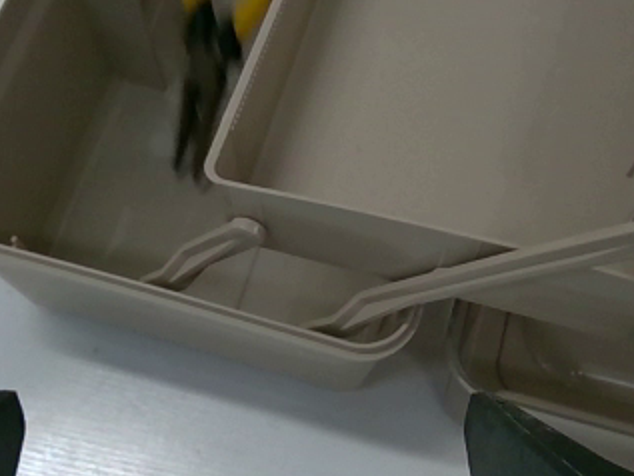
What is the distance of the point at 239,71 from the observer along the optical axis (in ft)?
1.337

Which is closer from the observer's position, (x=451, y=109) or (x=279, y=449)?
(x=451, y=109)

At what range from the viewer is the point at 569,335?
0.391 m

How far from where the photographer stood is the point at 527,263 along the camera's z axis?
237 mm

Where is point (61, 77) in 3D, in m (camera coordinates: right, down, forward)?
(-0.132, -0.082, 0.404)

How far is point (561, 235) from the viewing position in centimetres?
27.9

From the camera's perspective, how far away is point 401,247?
0.264m

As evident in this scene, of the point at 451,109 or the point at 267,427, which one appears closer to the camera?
the point at 451,109

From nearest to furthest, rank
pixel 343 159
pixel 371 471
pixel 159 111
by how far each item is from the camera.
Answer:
pixel 343 159
pixel 371 471
pixel 159 111

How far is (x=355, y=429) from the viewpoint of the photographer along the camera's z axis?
37.7 centimetres

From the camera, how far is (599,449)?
0.325 meters

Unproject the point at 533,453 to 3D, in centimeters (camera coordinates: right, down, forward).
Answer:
(3.1, 3.1, 11.2)

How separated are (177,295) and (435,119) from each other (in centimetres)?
11.8

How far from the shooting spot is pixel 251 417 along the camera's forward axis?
14.95 inches

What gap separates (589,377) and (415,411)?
0.278 feet

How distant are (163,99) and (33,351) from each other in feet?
0.536

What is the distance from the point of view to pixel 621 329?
0.265 m

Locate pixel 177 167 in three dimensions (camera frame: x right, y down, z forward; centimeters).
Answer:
(-7.8, -3.9, 43.8)

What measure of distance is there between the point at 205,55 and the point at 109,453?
20.5cm

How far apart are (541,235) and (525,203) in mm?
13

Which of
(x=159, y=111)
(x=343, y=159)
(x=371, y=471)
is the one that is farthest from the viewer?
(x=159, y=111)

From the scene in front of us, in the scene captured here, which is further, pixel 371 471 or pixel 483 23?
pixel 371 471

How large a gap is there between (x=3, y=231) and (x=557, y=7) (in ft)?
0.873
